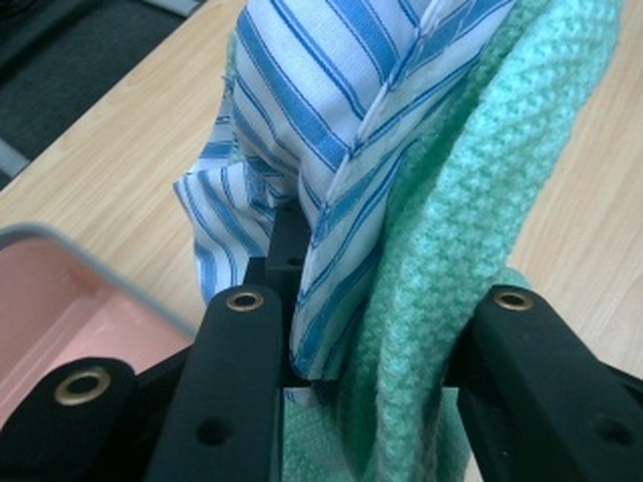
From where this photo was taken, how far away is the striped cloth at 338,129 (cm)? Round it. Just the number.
8
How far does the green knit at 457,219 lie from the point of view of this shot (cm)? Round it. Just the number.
7
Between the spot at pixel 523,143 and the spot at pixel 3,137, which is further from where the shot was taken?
spot at pixel 3,137
